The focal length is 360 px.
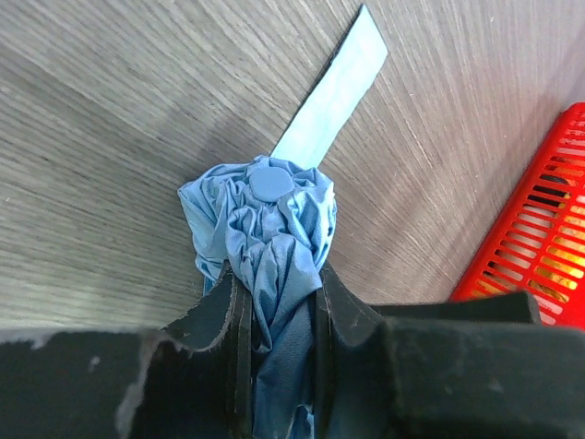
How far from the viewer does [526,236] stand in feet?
1.468

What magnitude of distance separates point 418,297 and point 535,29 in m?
0.273

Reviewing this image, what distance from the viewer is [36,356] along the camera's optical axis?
0.105 feet

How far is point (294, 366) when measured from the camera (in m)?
0.103

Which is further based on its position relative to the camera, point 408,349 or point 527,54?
point 527,54

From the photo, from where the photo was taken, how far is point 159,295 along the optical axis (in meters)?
0.152

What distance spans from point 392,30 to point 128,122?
0.143 metres

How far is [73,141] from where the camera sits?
10.8 centimetres

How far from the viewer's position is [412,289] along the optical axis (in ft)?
1.193

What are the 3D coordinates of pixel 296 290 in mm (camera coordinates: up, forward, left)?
(-21, 109, -1)

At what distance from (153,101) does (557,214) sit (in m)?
0.493

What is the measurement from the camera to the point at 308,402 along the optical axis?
0.107 meters

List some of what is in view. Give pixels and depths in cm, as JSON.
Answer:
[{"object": "round blue cap", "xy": [271, 180], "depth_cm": 12.4}, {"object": "flat blue strap", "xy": [333, 91], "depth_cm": 17.5}, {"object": "umbrella", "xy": [264, 220], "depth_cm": 11.7}]

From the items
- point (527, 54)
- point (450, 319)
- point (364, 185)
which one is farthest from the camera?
point (527, 54)

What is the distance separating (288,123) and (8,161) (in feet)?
0.341

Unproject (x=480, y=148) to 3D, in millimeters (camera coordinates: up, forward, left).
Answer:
(66, 338, -176)

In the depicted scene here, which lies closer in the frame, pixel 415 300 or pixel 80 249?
pixel 80 249

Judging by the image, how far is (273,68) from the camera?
147 mm
